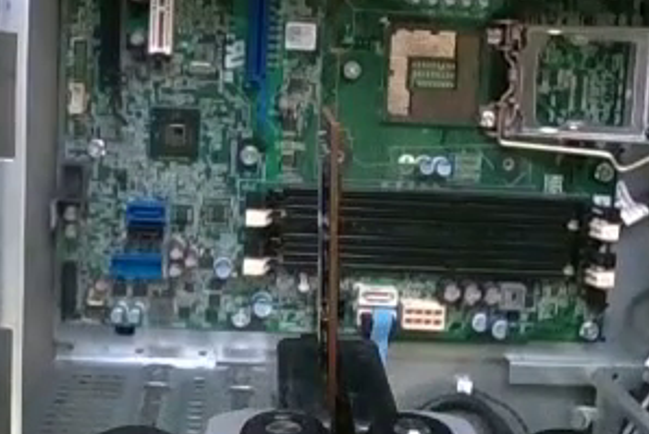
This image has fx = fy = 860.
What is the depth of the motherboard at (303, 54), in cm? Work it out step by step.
Real size: about 24.3 cm
Edges: (61, 40), (631, 73)
Size in pixels = sqrt((631 - 61)^2 + (73 - 40)^2) = 571 px
Distance = focal length * real size / size in pixels = 860 * 24.3 / 571 = 36.6 cm
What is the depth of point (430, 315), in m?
0.373
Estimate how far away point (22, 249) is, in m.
0.224
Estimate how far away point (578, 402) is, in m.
0.397
